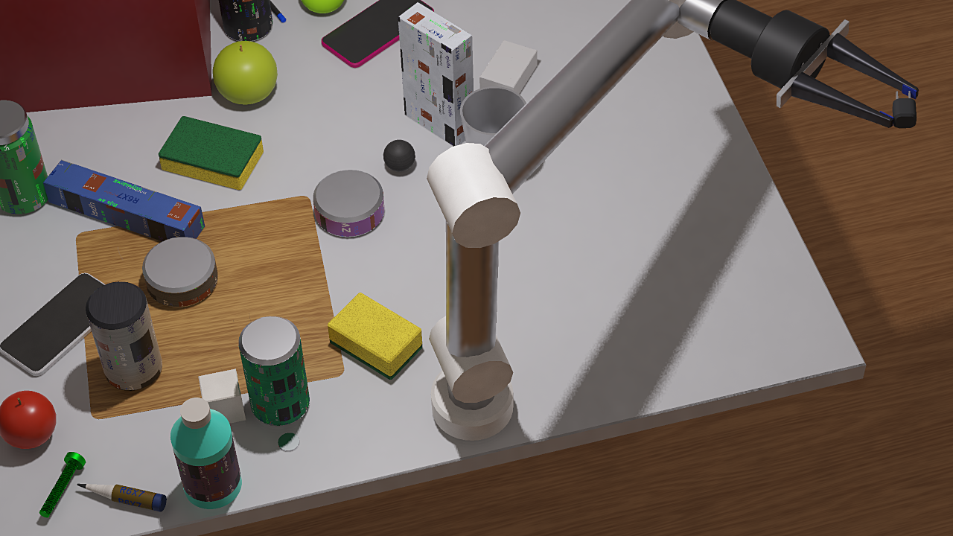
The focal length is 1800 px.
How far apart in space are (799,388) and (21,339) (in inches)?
35.10

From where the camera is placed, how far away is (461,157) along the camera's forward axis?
1.72 m

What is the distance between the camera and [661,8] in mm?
1952

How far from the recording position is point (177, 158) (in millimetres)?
2216

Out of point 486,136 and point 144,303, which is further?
point 486,136

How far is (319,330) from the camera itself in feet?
6.82

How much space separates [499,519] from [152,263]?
35.62 inches

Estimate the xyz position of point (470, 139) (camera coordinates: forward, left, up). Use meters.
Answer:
(2.160, 0.008, 0.154)

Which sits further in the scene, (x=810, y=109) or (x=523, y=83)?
(x=810, y=109)

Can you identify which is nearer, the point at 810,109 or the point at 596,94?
the point at 596,94

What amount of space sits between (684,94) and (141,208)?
27.73 inches

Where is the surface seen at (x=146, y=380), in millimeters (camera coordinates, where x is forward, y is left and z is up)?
(2021, 371, -127)

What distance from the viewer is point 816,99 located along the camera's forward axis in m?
1.90

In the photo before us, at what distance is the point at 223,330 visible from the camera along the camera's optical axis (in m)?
2.08

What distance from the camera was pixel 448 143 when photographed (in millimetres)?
2265

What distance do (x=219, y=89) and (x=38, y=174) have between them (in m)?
0.26

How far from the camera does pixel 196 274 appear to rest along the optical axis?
6.861ft

